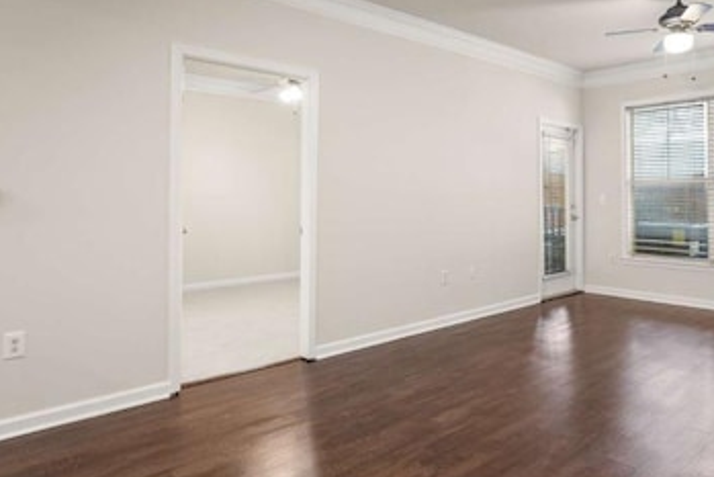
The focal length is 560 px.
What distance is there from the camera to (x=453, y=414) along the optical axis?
3238 mm

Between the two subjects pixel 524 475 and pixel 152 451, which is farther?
pixel 152 451

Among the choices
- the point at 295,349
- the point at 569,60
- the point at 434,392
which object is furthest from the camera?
the point at 569,60

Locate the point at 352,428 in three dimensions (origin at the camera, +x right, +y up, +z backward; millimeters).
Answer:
(12, -1000, -3144)

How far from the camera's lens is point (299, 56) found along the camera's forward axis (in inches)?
164

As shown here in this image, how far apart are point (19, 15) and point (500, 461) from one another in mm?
3333

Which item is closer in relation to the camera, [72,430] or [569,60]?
[72,430]

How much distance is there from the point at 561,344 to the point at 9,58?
4114 mm

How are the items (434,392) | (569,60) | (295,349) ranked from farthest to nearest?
(569,60)
(295,349)
(434,392)

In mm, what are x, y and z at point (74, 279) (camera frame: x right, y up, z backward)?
(-1513, -199, -3452)

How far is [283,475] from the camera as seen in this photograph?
2697 millimetres

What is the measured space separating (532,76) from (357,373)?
3837mm

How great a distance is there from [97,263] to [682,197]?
5.52m

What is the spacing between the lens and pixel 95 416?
11.6ft

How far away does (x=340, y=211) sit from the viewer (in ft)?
14.6

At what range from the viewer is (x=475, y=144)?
5.38m

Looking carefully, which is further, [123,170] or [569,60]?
[569,60]

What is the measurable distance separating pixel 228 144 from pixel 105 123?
4.61 meters

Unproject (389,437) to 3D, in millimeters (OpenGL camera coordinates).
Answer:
(199, -1011, -3012)

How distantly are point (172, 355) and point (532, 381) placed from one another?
2.30 meters

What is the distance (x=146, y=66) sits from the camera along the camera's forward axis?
356 centimetres

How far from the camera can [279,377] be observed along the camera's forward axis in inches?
160

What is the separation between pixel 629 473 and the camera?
2.44 meters
